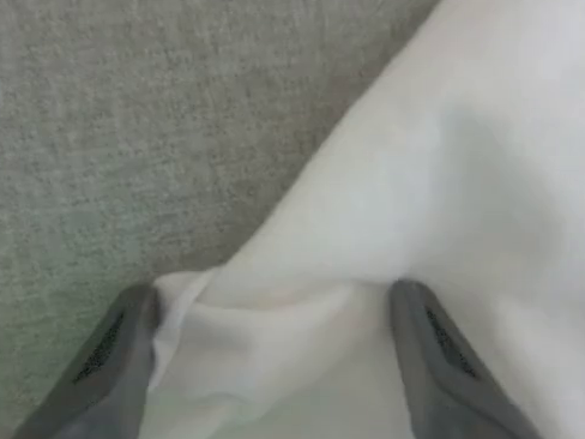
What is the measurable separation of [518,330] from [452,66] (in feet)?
0.159

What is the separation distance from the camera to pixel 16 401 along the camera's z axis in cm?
9.2

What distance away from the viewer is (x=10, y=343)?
0.092 m

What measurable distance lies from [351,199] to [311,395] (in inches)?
1.45

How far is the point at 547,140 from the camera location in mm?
101

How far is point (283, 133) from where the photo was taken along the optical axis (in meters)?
0.099

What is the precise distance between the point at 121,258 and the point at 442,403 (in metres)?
0.055

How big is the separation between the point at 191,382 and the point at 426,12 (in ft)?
0.248

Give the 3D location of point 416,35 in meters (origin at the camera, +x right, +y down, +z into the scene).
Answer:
(0.021, -0.031, 0.102)

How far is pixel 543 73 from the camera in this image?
103 millimetres

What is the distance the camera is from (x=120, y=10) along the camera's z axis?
3.71 inches

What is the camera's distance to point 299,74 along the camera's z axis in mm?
99

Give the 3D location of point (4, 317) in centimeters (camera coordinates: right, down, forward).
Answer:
(-4.8, 1.6, 9.2)

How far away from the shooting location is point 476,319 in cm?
10.9

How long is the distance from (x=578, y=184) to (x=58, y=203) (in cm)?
8.7

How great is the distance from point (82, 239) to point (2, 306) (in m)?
0.017

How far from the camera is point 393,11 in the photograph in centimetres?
10.1

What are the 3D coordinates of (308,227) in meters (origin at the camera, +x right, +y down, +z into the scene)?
(0.003, 0.001, 0.100)
